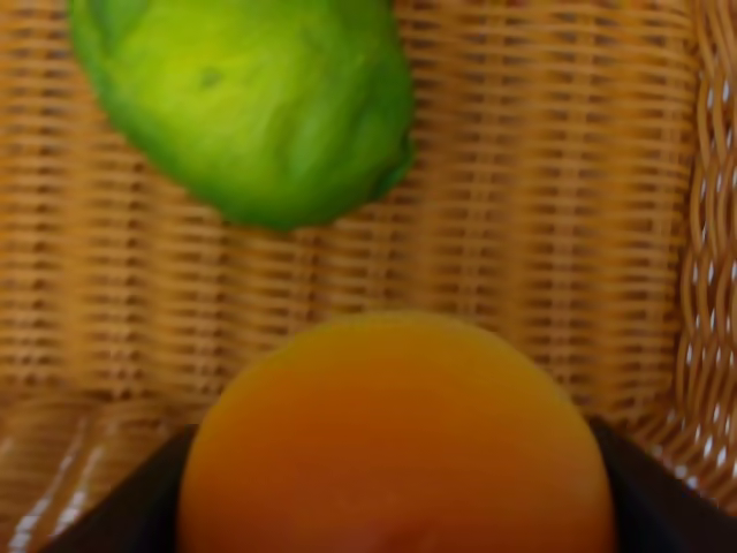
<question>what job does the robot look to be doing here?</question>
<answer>It looks to be picking up or placing a round orange item in a wicker basket.</answer>
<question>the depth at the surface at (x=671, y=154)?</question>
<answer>Depth: 20.1 centimeters.</answer>
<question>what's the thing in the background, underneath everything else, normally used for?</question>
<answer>It's normally used for holding or carrying things.</answer>
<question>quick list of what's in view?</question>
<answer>green lime-like fruit, round orange item, wicker basket</answer>
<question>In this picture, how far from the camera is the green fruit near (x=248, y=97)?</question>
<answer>Its depth is about 13.4 centimeters.</answer>
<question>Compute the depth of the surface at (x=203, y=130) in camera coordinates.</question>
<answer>The camera is 13.6 centimeters from the surface at (x=203, y=130).</answer>
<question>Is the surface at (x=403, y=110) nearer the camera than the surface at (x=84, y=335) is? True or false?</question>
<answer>true</answer>
